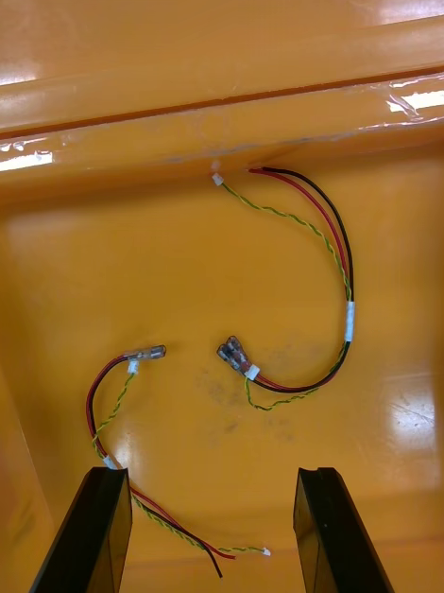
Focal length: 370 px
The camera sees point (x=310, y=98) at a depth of 13 centimetres.
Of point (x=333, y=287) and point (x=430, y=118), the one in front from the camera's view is point (x=430, y=118).
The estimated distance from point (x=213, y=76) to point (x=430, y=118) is 8 centimetres.
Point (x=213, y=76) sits 13 centimetres from the camera.
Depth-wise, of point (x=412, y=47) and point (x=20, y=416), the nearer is point (x=412, y=47).
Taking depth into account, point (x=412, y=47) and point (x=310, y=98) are 4 centimetres apart.
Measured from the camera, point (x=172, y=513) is 26 centimetres away.
